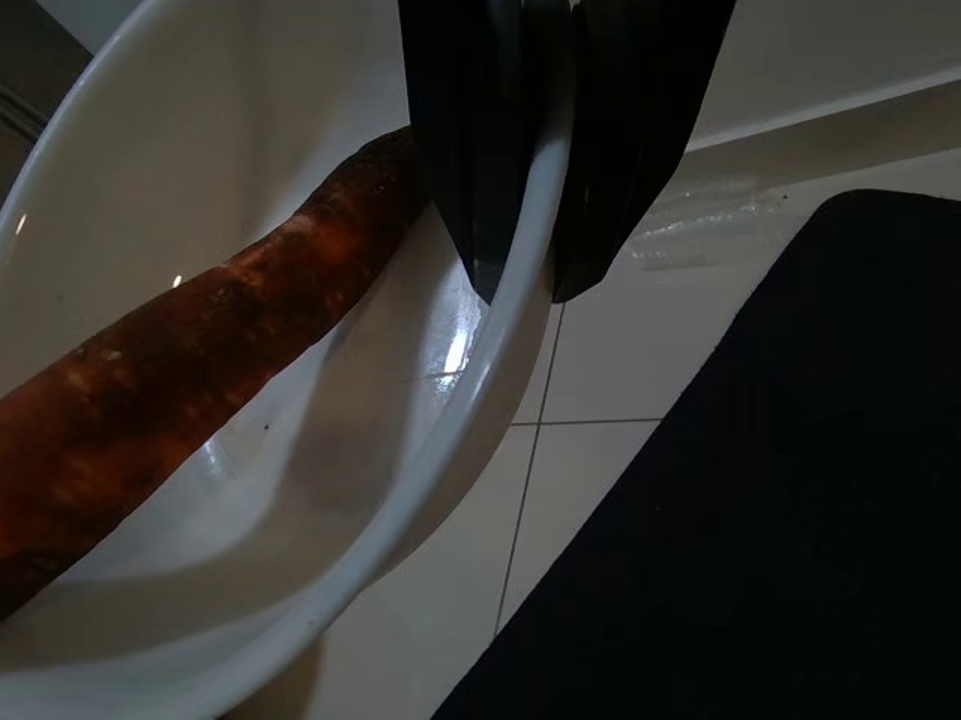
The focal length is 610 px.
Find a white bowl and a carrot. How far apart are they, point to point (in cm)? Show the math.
White bowl: pixel (215, 111), depth: about 15.5 cm
Carrot: pixel (98, 428), depth: about 9.5 cm
Offset across the image: about 7.4 cm
Depth offset = 15.5 - 9.5 = 6.0 cm
Straight-line distance = sqrt(offset across the image^2 + depth offset^2) = sqrt(7.4^2 + 6.0^2) = 9.5 cm
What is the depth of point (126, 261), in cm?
16.0
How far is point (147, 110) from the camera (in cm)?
15.3
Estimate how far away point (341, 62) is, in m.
0.144
